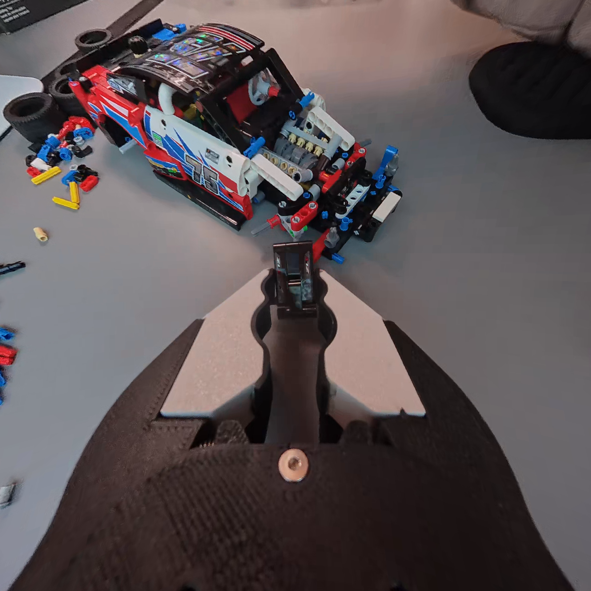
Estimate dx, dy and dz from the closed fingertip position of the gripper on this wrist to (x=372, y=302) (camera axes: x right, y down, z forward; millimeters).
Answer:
(52, 19, 14)

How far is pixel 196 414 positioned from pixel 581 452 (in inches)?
7.65

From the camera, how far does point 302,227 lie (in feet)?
0.55

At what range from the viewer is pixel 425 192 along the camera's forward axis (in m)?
0.20

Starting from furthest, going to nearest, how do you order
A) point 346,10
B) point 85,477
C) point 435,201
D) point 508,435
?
point 346,10, point 435,201, point 508,435, point 85,477

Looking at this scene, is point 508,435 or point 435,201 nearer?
point 508,435

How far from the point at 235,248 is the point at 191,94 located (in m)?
0.10

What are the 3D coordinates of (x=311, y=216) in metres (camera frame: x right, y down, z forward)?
(0.011, -0.053, 0.166)

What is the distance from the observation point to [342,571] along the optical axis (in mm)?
38

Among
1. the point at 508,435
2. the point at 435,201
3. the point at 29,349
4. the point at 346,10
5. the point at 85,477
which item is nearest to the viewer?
the point at 85,477

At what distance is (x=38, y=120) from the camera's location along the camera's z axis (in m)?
0.22

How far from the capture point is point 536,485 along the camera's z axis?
0.12m

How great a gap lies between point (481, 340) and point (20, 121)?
0.41 m

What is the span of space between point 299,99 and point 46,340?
0.24m

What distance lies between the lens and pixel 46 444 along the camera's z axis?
138 mm

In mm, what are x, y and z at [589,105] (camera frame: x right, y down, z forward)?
(249, -161, 210)

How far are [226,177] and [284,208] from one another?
0.04 m

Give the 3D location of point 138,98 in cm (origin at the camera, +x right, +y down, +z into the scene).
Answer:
(-11.1, -14.0, 17.6)

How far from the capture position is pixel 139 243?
19.1cm

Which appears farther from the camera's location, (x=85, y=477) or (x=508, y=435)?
(x=508, y=435)

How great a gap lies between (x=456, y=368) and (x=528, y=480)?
0.195 feet

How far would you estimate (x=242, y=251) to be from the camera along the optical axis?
18.6 centimetres

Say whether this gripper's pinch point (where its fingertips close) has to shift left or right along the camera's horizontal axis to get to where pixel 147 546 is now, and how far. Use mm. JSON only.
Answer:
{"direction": "left", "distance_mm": 24}

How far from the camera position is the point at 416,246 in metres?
0.18

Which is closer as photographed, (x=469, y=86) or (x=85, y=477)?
(x=85, y=477)

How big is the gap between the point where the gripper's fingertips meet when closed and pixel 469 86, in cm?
28.9

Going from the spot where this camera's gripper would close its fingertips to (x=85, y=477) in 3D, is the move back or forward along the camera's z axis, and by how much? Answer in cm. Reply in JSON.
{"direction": "back", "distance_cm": 10.1}
